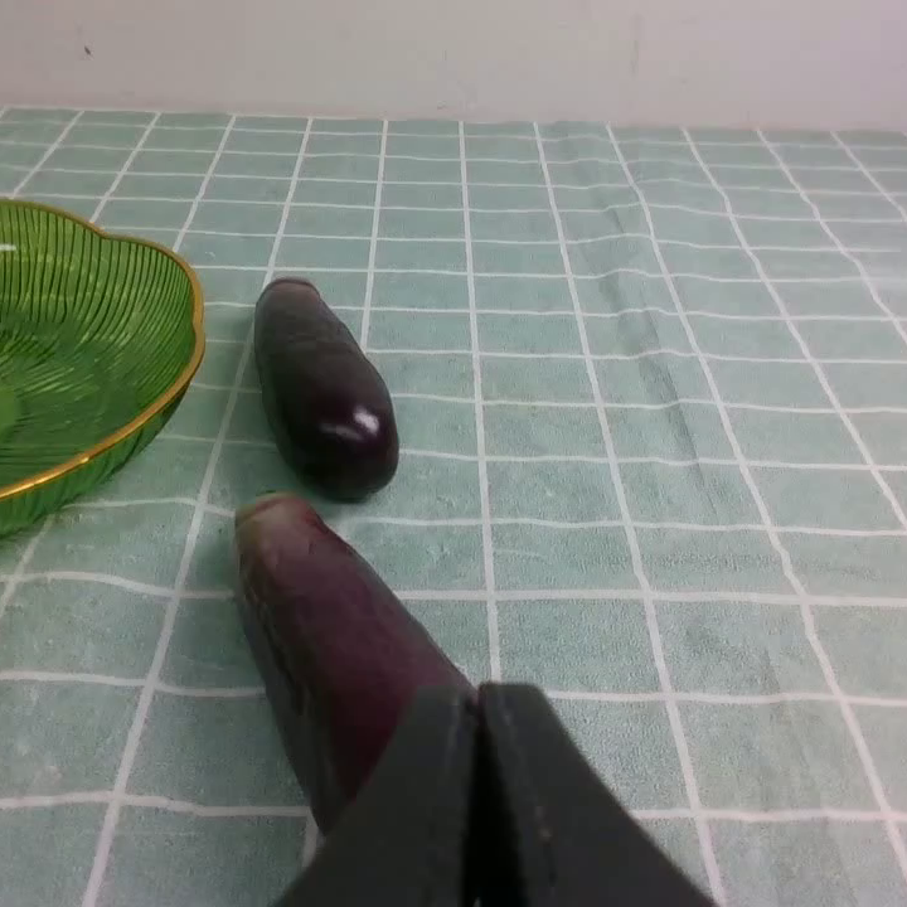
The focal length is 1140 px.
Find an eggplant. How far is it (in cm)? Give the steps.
Position in the image: (324, 394)
Opposite edges: (264, 410), (374, 369)
Apparent span = √((374 − 264)² + (410 − 369)²) = 117 px
Physical span ≈ 4.1 cm
Distance from the camera = focal length × physical span / apparent span = 1140 × 4.1 / 117 = 39.9 cm
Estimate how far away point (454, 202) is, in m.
0.62
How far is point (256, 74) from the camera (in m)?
0.73
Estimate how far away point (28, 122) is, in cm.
70.6
